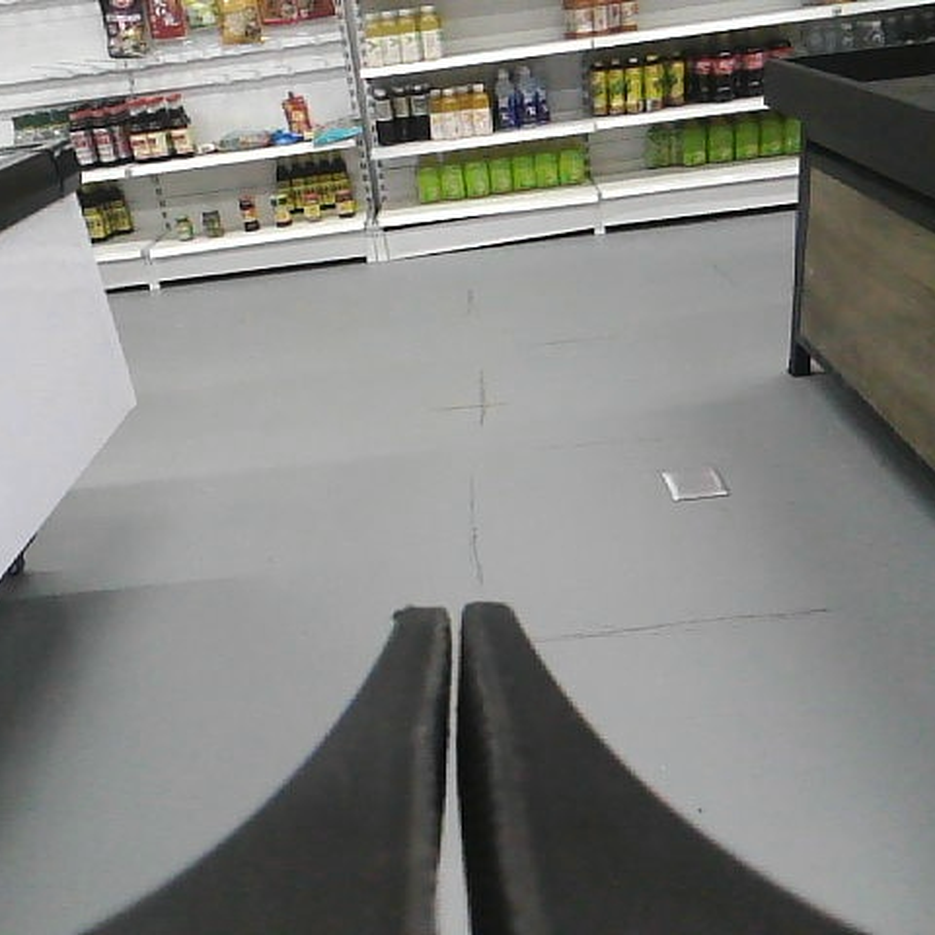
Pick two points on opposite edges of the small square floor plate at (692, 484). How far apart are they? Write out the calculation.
Real span: about 12.0 cm
Edges: (666, 487), (724, 481)
Span in the image = sqrt((724 - 666)^2 + (487 - 481)^2) = 58 px
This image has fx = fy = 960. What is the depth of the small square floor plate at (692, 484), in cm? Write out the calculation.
Depth = focal length * real span / span in the image = 960 * 12.0 / 58 = 198.6 cm
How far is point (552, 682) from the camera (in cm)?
9.4
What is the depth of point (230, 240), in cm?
395.4
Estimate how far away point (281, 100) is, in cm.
404.3
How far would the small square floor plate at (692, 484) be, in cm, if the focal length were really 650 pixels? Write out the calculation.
Depth = focal length * real span / span in the image = 650 * 12.0 / 58 = 134.5 cm
